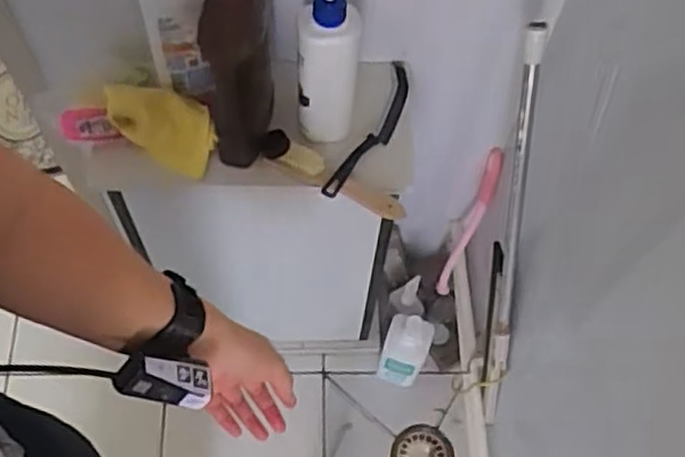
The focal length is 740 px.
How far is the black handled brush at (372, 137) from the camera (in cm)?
91.8
